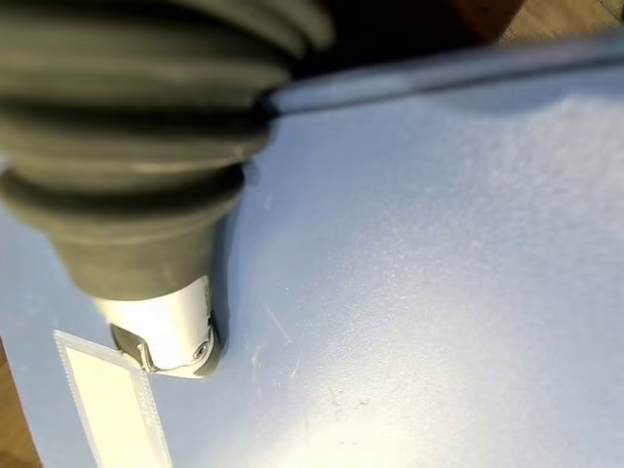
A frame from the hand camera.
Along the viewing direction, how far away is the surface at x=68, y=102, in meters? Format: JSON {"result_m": 0.105}
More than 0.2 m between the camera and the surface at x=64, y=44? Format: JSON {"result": false}
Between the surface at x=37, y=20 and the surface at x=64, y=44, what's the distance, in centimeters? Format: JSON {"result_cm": 0.9}
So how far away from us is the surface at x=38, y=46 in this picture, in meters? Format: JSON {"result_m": 0.096}
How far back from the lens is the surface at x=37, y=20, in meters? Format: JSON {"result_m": 0.093}
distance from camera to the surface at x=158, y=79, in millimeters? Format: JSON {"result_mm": 107}
